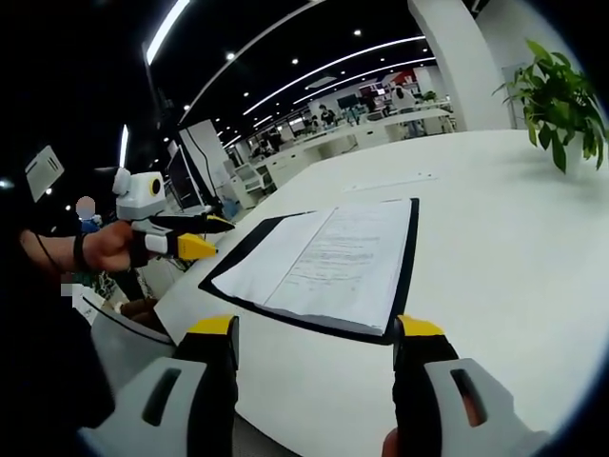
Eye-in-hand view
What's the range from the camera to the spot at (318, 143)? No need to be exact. Close to 9 ft.
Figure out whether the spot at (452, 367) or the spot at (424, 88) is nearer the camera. The spot at (452, 367) sits closer.
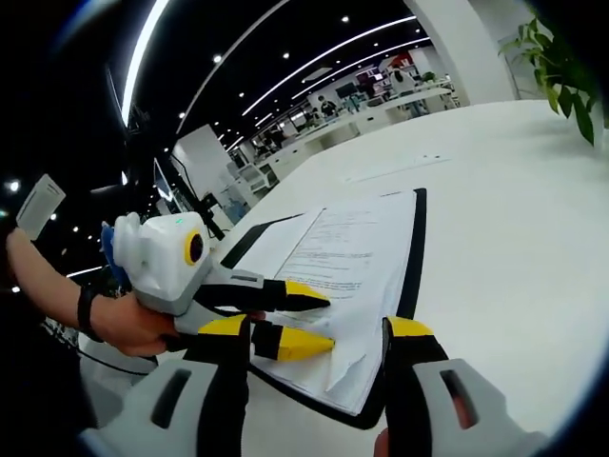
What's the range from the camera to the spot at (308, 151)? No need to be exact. Close to 8 ft.
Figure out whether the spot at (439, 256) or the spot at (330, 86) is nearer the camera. The spot at (439, 256) sits closer.
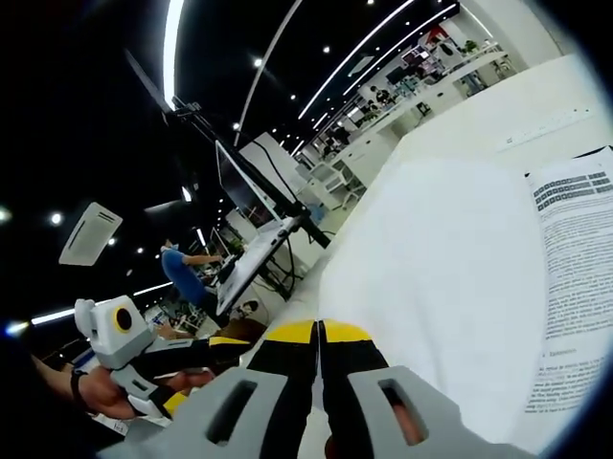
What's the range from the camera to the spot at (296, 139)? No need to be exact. Close to 17 ft.
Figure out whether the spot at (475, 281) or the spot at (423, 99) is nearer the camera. The spot at (475, 281) sits closer.
